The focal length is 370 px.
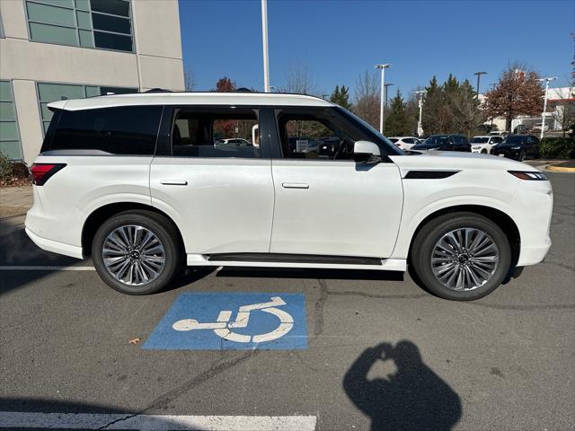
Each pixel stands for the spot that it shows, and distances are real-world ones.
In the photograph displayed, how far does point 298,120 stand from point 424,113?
51490 mm

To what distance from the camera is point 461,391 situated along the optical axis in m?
2.45

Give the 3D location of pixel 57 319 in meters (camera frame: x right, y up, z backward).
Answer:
(-2.16, -0.97, -3.45)

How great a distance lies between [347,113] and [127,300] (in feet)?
9.79

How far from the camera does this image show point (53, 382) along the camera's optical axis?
256 centimetres

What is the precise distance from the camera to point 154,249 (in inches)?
150

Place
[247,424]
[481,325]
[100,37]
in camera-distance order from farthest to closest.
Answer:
[100,37], [481,325], [247,424]

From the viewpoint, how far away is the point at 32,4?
13.1 meters

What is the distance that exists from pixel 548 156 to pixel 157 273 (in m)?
27.6

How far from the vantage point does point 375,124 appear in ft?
124

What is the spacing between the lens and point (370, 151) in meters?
3.31

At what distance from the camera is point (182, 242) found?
388 centimetres

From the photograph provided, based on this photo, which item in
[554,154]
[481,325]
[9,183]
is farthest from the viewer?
[554,154]

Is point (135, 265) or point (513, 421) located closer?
point (513, 421)

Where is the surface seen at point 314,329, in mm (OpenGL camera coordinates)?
(234, -1002, -3236)

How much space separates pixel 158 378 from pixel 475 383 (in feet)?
7.26

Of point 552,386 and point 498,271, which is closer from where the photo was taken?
point 552,386

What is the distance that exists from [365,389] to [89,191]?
3.12m

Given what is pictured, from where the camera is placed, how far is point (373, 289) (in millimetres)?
4035

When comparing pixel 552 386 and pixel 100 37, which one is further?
pixel 100 37

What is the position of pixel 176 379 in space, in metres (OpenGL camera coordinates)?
(-0.78, -1.15, -2.58)

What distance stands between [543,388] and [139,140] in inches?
155

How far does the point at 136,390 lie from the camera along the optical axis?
8.12 feet
